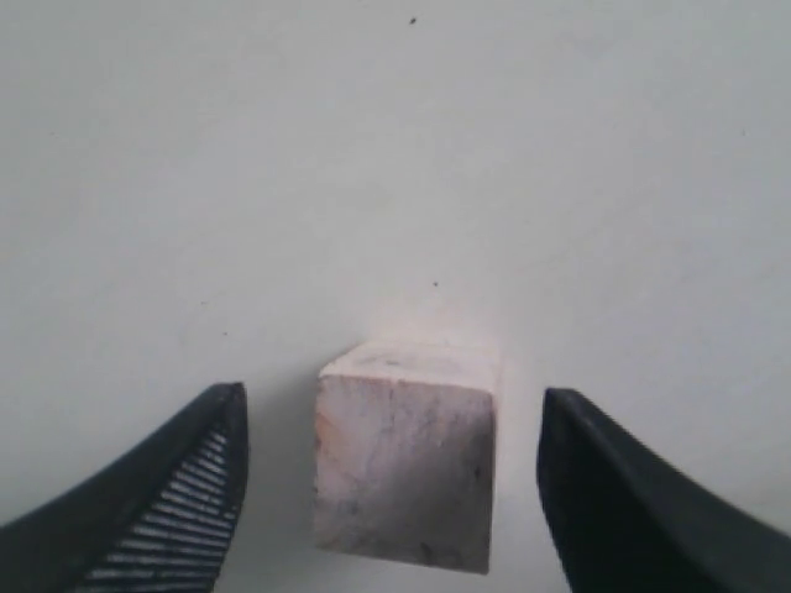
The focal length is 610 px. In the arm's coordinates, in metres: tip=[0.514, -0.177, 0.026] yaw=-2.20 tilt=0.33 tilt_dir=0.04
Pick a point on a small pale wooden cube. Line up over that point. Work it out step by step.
Small pale wooden cube: at (404, 410)
Spot straight below the gripper: (405, 422)
Gap right in the image: about -0.001 m
Gap up in the image: about 0.003 m
Image right, in the arm's axes = (cos(yaw), sin(yaw)) = (cos(-2.20), sin(-2.20)) = (-0.589, -0.808)
Image up, in the arm's axes = (-sin(yaw), cos(yaw)) = (0.808, -0.589)
Move = gap right * image right + gap up * image up = -0.001 * (-0.589, -0.808) + 0.003 * (0.808, -0.589) = (0.003, -0.001) m
New position = tip + move = (0.514, -0.177) + (0.003, -0.001) = (0.517, -0.178) m
Length of the move = sqrt(0.003^2 + (-0.001)^2) = 0.003 m
Lined up before moving (within 0.02 m)? 0.003 < 0.02, so yes
